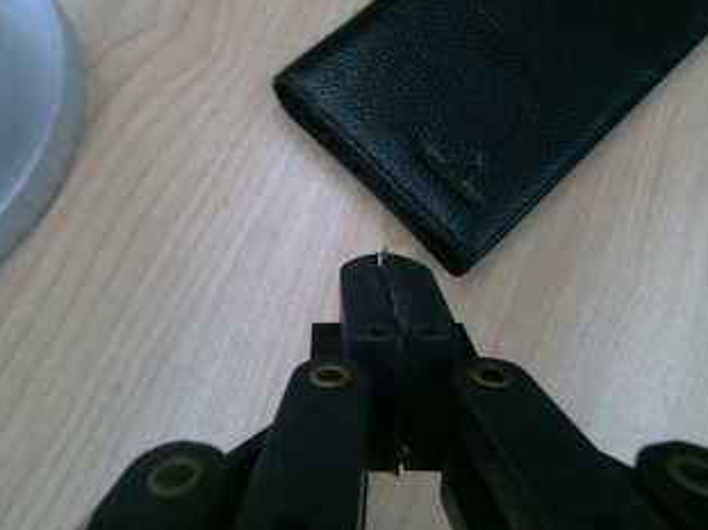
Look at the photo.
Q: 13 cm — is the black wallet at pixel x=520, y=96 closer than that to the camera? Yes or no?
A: no
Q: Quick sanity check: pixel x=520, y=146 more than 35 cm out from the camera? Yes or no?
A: no
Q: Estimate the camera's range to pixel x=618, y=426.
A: around 16.1 cm
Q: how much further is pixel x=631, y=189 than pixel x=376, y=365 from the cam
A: around 10.3 cm
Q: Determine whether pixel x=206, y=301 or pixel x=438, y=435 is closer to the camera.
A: pixel x=438, y=435
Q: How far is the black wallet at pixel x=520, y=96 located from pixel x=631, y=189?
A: around 5.4 cm
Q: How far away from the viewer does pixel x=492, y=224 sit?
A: around 16.1 cm
